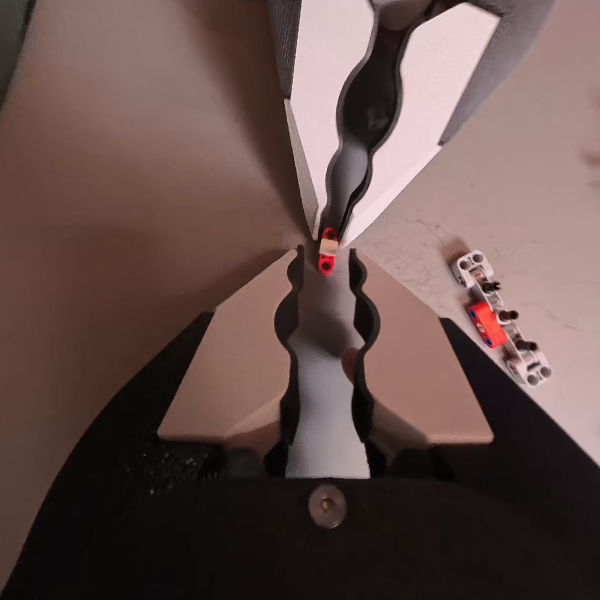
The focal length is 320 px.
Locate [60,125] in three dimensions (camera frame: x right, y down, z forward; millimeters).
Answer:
(-123, -92, 175)

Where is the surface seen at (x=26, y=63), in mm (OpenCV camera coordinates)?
(-144, -127, 178)

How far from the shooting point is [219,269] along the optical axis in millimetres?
166

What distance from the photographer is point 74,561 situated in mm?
52

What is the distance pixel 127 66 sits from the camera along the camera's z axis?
0.177 m

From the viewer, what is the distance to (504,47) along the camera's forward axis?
95 mm

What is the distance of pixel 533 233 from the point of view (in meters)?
0.163

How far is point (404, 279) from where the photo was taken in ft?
0.534

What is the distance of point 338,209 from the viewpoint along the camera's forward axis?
0.548 ft

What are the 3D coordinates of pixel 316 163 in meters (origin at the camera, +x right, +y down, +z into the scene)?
(0.008, -0.057, 0.130)

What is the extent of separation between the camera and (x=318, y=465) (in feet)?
0.507

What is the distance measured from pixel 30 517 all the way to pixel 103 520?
0.141 meters

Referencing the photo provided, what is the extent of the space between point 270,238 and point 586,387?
18.1 centimetres

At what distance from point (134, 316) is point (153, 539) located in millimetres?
131

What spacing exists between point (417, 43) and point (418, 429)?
4.71 inches

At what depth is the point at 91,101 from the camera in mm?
176

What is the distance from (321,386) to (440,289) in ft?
0.260
